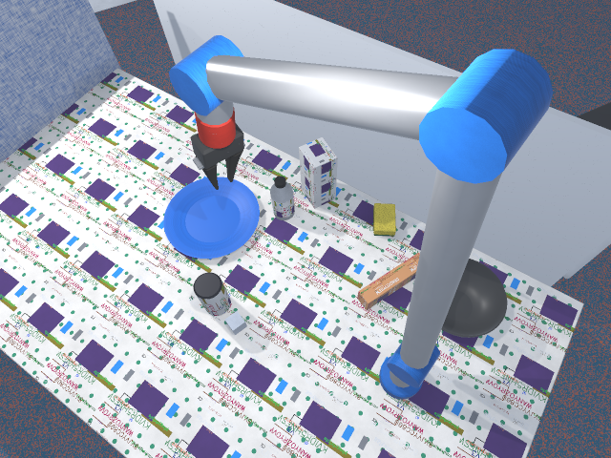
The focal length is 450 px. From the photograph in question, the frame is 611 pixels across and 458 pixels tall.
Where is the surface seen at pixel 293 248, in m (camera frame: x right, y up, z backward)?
(-0.032, -0.052, -1.192)

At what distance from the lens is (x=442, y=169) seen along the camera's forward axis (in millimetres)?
367

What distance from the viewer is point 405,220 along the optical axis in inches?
48.19

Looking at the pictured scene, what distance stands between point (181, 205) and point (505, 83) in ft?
3.478

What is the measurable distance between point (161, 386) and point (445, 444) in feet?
2.097

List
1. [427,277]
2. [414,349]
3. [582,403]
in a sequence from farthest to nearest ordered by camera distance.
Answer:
[582,403] → [414,349] → [427,277]

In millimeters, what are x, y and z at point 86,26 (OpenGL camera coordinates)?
(-686, 635, -1395)

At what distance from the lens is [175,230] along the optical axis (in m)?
1.216

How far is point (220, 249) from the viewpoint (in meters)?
1.182

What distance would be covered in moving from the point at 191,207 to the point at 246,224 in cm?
17.5

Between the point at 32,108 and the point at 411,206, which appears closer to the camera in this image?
the point at 32,108

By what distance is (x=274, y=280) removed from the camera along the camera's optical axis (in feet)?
3.766

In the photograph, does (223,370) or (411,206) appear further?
(411,206)

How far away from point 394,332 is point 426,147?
2.576 ft

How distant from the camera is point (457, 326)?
1064mm

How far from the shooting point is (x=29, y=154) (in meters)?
1.384

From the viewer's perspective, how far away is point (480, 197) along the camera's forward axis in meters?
0.396
